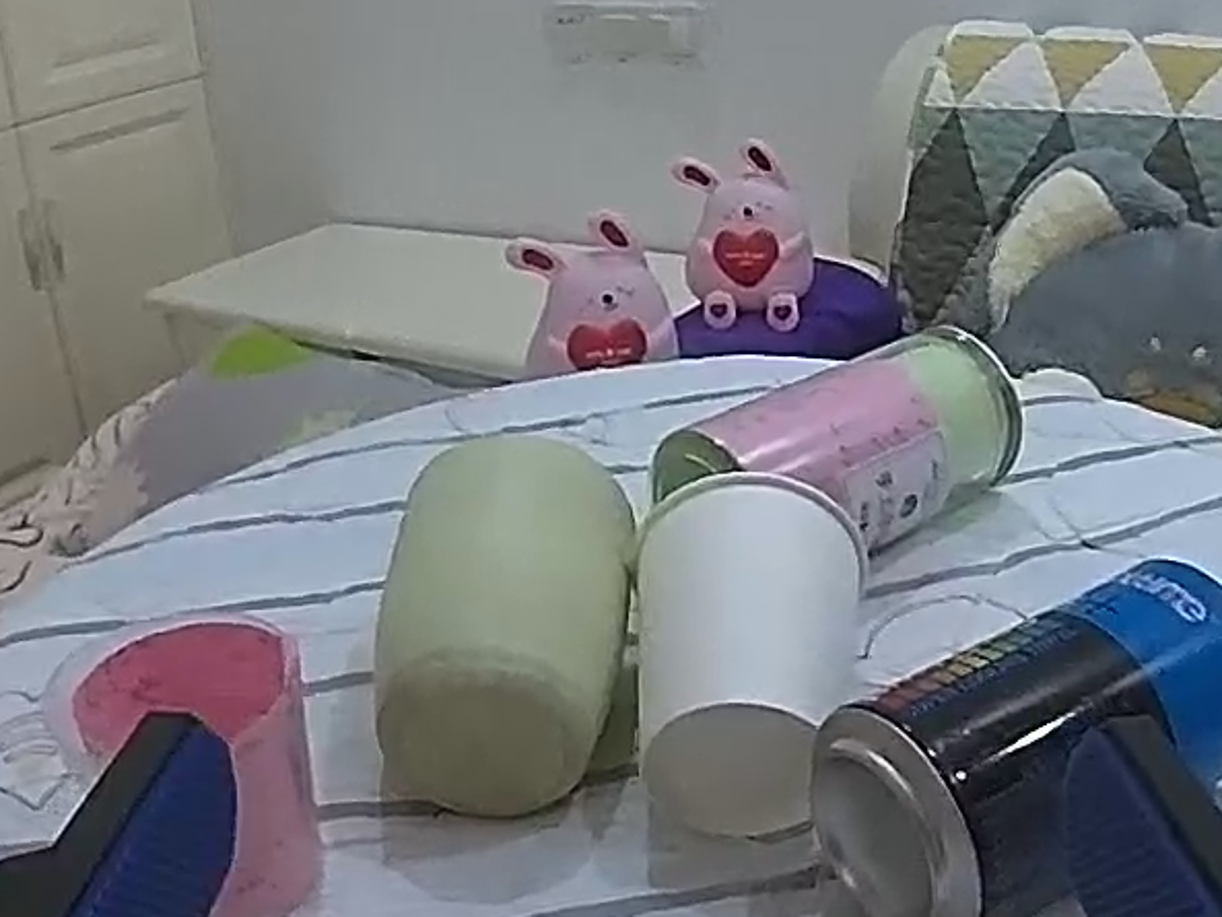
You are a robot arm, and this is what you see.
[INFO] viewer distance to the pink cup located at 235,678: 30.4cm
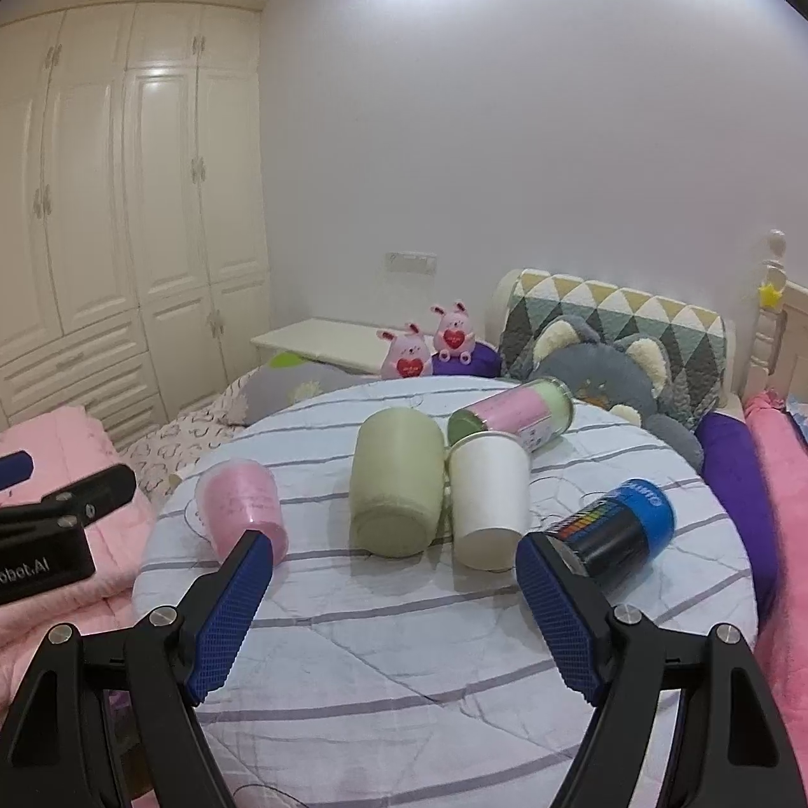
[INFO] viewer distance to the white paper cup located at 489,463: 28.4cm
